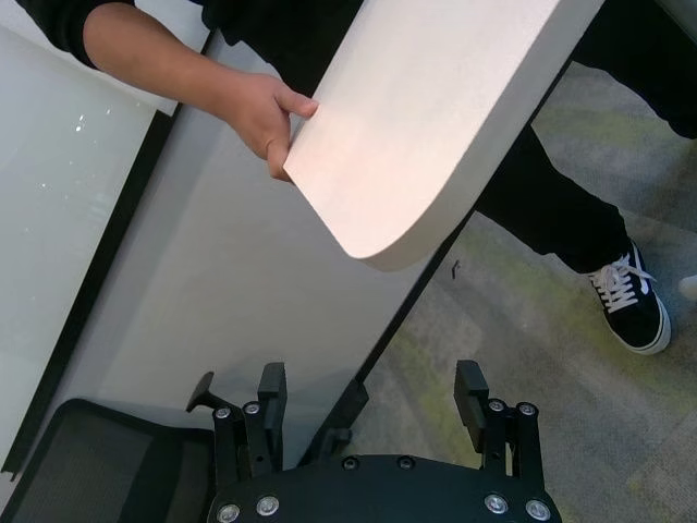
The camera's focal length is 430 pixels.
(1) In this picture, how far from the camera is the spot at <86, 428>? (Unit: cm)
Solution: 151.7
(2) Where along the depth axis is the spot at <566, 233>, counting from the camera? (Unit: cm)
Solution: 88.8
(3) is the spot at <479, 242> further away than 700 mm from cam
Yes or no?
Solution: yes
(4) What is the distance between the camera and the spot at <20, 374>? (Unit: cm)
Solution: 147.7
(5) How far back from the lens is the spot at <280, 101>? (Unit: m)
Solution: 0.481
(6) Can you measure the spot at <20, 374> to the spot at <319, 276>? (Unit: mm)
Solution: 1106
